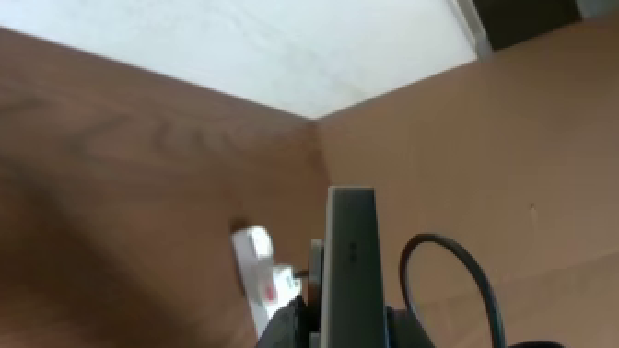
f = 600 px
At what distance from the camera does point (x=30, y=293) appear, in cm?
About 49.9 cm

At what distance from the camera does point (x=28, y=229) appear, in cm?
About 51.7 cm

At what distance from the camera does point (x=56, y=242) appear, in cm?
About 53.9 cm

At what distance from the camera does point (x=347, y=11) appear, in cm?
About 71.4 cm

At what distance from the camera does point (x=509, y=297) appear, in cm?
About 106.1 cm

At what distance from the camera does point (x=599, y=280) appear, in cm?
About 99.7 cm

